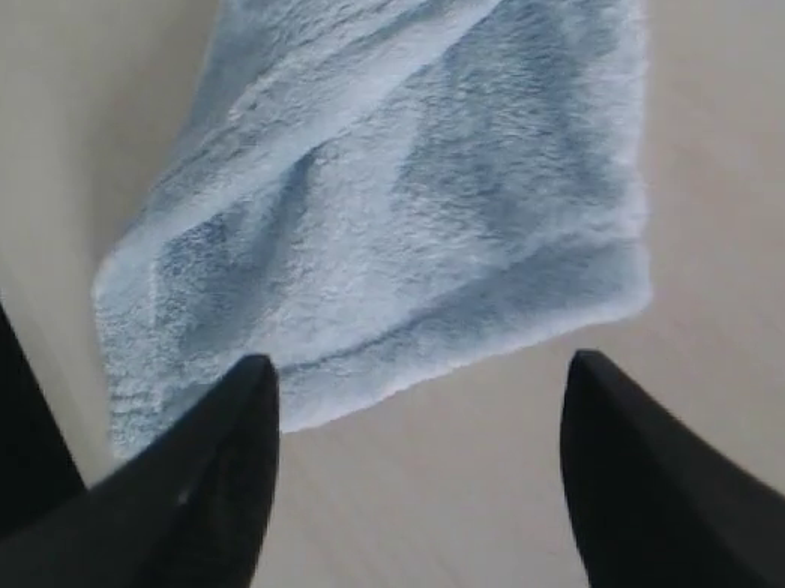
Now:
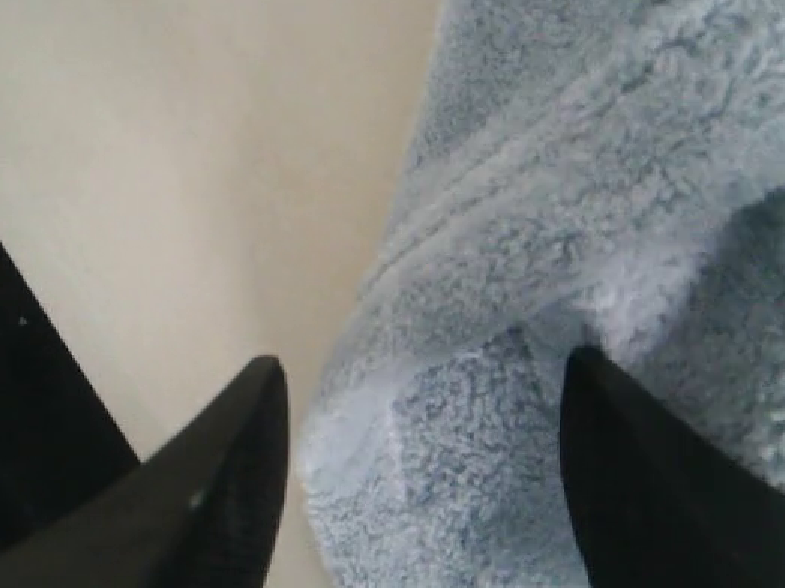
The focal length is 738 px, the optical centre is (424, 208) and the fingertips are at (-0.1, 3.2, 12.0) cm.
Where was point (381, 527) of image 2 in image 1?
[136, 333]
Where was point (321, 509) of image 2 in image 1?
[103, 318]
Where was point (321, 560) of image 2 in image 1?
[99, 348]
